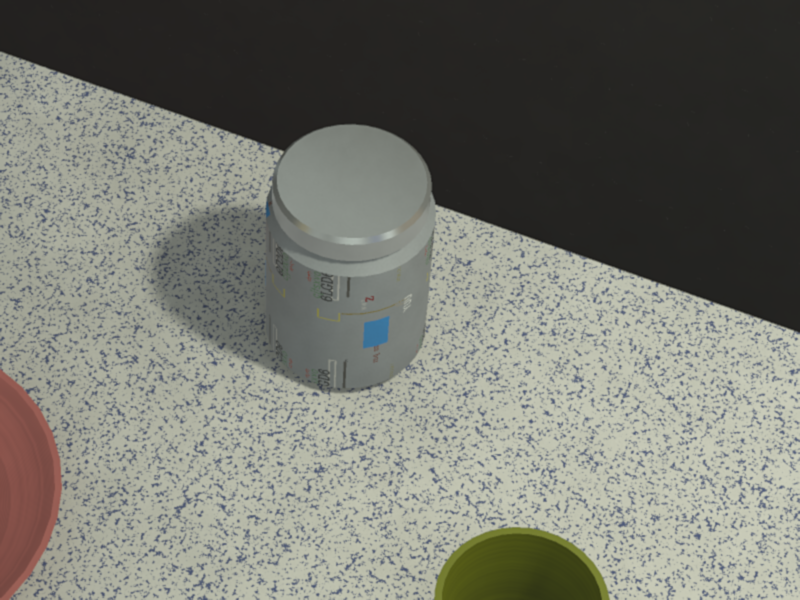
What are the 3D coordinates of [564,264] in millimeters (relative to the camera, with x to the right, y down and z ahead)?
(80, -17, 1060)

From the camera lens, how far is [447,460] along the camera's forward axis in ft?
3.24

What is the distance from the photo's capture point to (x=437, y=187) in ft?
5.05

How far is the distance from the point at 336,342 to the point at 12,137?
0.749 ft

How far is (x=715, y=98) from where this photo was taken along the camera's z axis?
1367mm

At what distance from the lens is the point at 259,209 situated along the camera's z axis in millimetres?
1073

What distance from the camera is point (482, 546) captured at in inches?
33.86

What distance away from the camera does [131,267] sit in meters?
1.05

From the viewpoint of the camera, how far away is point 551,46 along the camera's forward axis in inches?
54.79

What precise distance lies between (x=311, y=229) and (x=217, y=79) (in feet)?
2.11

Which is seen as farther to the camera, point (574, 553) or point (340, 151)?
point (340, 151)

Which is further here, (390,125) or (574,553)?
(390,125)

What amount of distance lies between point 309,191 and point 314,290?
0.144 ft

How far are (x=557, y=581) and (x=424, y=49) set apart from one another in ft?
2.08

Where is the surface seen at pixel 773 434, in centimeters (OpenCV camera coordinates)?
(17.2, 6.2, 100.4)

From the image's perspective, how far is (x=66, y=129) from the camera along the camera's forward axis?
109.9 cm

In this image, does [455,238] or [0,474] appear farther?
[455,238]
